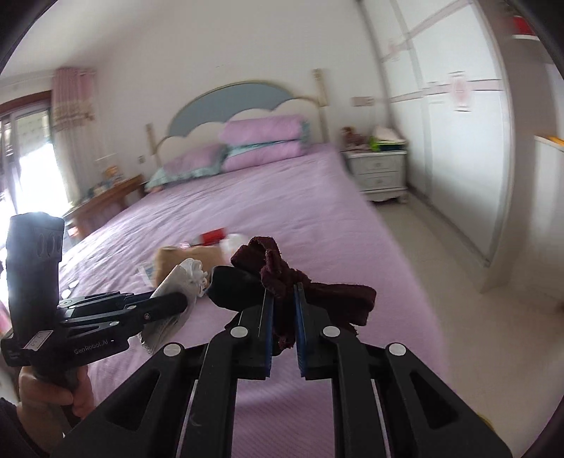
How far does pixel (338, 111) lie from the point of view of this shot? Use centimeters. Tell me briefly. From the viewpoint of this photo, pixel (338, 111) is 160.6 cm away.
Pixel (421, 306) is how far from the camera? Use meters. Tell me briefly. The estimated depth of pixel (421, 306) from the camera is 0.226 m.
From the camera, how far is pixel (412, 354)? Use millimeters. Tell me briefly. The depth of pixel (412, 354) is 58 mm.
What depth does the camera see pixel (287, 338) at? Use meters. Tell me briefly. Measured from the camera, pixel (287, 338) is 0.112 m away.
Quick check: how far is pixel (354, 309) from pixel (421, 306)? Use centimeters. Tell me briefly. Measured in 3D, the distance from pixel (354, 309) to pixel (421, 306) is 17.3 cm.
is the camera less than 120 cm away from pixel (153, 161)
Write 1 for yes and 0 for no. 0
